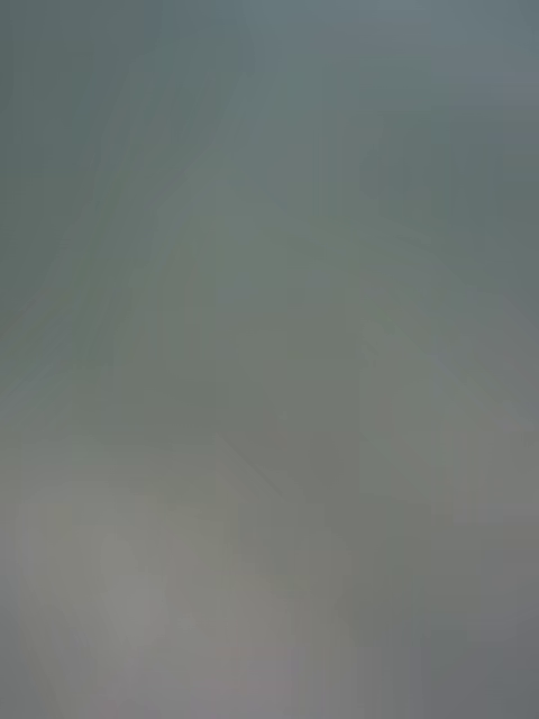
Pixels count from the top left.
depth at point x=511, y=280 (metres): 0.076
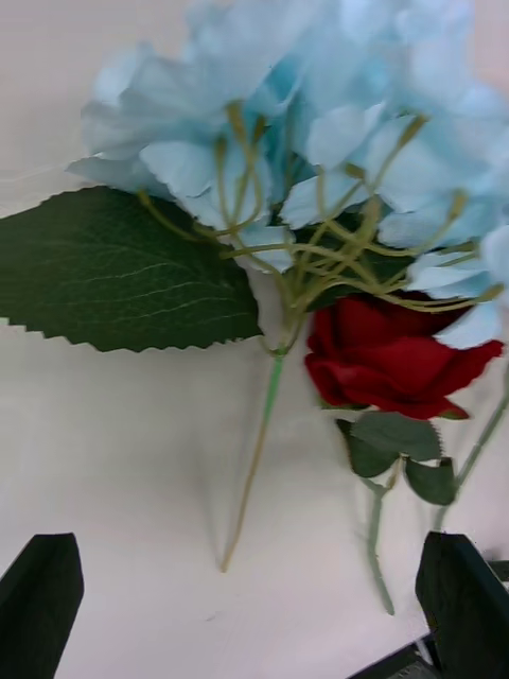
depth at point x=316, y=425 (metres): 0.243
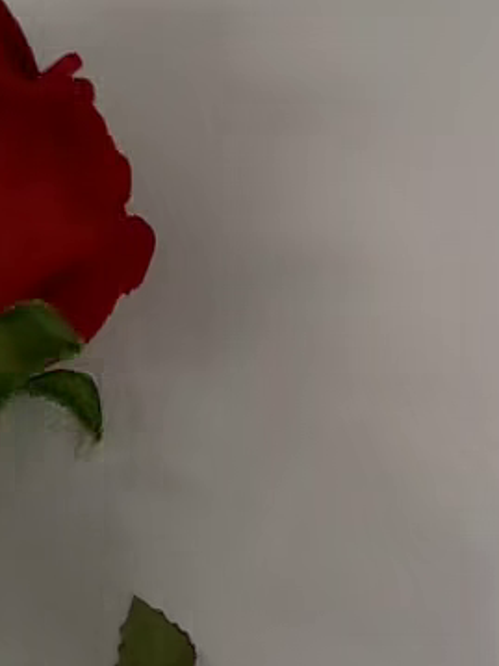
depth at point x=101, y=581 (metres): 0.145
